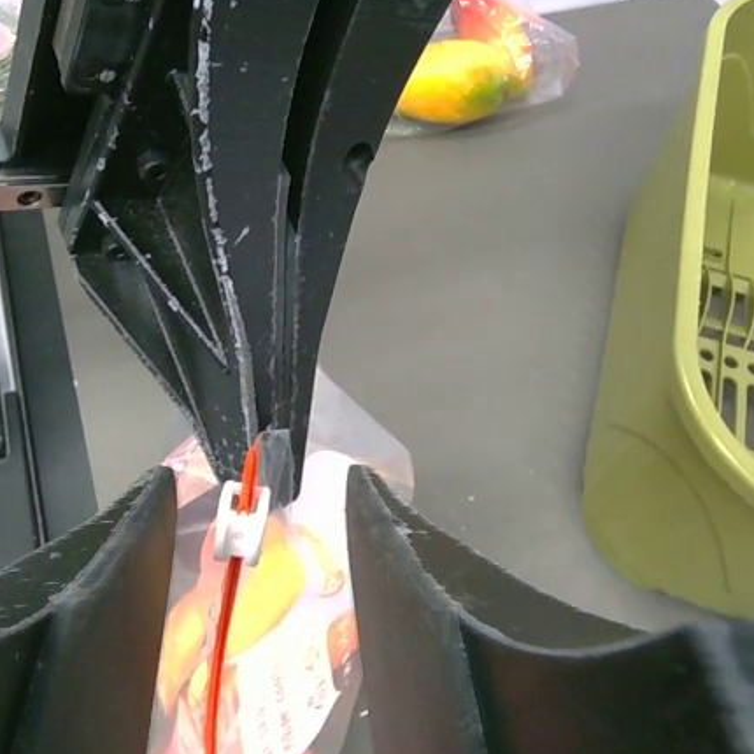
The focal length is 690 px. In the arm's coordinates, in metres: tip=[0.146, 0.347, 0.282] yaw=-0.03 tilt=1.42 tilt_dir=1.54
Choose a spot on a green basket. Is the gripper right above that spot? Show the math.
Green basket: at (711, 465)
Spot straight below the gripper: (259, 481)
Gap right in the image: about 0.184 m
Gap up in the image: about 0.056 m
Image right, in the arm's axes = (cos(yaw), sin(yaw)) = (cos(-0.03), sin(-0.03)) = (1.000, -0.030)
Image up, in the arm's axes = (-sin(yaw), cos(yaw)) = (0.030, 1.000)
Move = gap right * image right + gap up * image up = 0.184 * (1.000, -0.030) + 0.056 * (0.030, 1.000) = (0.186, 0.050) m
New position = tip + move = (0.146, 0.347) + (0.186, 0.050) = (0.332, 0.397) m
Distance to move = sqrt(0.186^2 + 0.050^2) = 0.193 m
Lined up (within 0.02 m)? 0.193 >= 0.02, so no
